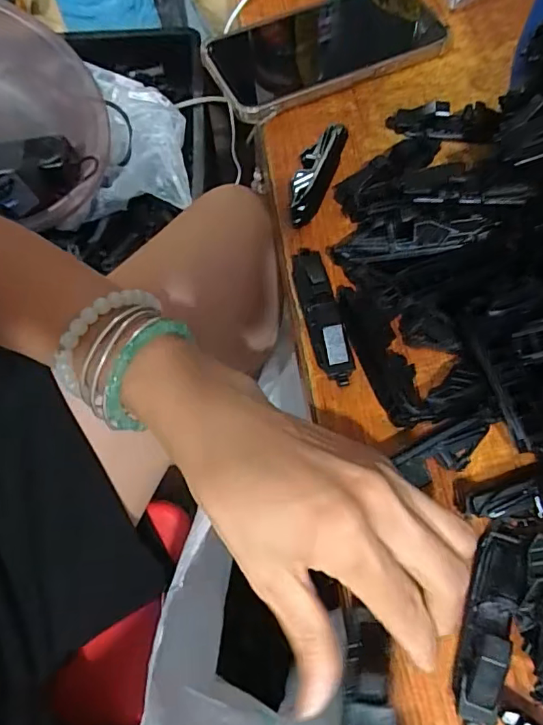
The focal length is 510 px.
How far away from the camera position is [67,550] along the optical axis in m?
0.38

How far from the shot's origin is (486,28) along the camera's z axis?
1.241ft

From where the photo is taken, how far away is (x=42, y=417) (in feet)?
1.10

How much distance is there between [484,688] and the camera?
0.20 meters

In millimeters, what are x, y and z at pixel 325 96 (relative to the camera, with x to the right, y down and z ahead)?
(38, -182, 349)

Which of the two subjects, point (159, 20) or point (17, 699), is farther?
point (159, 20)

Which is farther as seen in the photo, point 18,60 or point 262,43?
point 18,60

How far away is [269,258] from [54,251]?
0.13 meters

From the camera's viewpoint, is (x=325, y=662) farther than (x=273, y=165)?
No

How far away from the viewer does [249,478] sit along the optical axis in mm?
191

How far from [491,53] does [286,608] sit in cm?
39.7

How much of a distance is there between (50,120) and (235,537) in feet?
2.70

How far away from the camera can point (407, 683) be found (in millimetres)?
211

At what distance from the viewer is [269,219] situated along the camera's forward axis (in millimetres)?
345

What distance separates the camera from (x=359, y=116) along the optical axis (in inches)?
13.49

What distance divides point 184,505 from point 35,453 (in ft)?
0.47

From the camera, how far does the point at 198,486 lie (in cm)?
20.0

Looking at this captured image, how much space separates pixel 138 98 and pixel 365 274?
2.040 ft

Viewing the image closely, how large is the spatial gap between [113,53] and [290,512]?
0.92 m

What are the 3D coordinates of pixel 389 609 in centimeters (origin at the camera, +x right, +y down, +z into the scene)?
(4.2, 8.7, 18.0)

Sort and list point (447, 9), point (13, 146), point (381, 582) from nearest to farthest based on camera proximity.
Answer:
point (381, 582) → point (447, 9) → point (13, 146)

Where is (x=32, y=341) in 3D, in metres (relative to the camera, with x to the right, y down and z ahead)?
(-0.120, -0.011, 0.266)

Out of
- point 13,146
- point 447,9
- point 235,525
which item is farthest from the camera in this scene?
point 13,146
